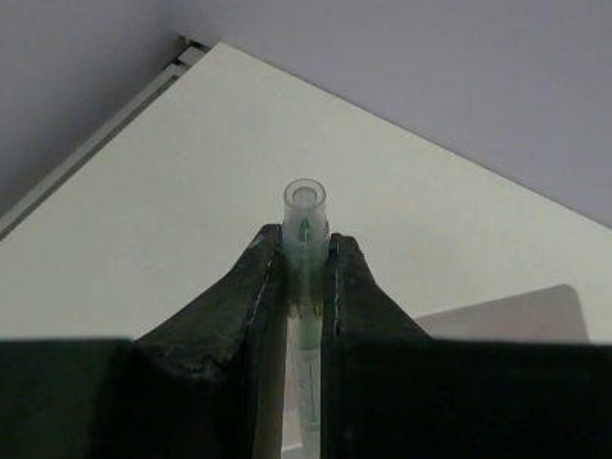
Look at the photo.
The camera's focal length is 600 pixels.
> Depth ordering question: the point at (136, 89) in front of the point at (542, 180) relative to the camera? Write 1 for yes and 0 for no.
0
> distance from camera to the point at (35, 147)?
49.8 cm.
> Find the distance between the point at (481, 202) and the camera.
47.6 cm.
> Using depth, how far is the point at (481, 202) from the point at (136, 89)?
34.4 cm.
